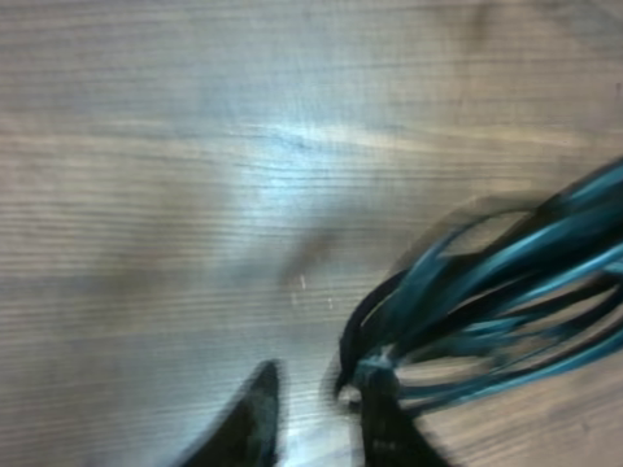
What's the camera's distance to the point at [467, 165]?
About 24.6 centimetres
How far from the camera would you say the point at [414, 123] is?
About 23.7 centimetres
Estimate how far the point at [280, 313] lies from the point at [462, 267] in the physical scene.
About 10.9 centimetres
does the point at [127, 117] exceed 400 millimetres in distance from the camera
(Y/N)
N
